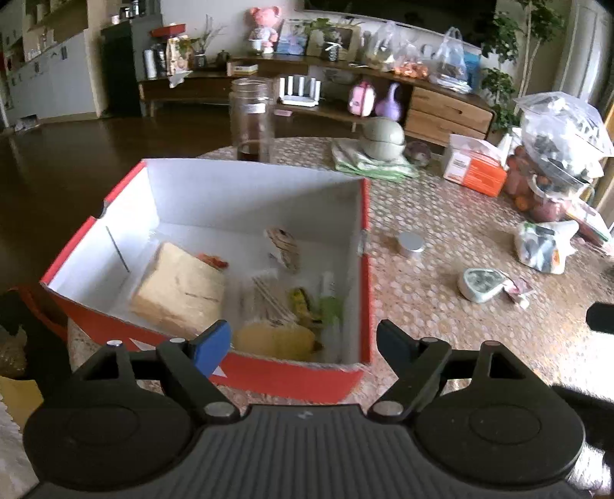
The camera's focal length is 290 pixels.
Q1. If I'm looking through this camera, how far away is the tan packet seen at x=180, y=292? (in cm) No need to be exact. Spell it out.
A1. twenty-three centimetres

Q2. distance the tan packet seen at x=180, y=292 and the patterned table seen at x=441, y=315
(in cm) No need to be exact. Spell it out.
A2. twenty-nine centimetres

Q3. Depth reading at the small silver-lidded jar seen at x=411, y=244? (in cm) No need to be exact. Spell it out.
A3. thirty-eight centimetres

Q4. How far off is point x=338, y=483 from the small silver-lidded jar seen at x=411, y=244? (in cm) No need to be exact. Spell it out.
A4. thirty-seven centimetres

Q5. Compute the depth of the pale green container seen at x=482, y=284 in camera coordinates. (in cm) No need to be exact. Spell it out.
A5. thirty-three centimetres

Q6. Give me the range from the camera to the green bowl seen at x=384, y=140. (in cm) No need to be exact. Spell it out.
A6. fifty centimetres

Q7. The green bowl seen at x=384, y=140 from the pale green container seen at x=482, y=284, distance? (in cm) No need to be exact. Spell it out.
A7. thirty-two centimetres

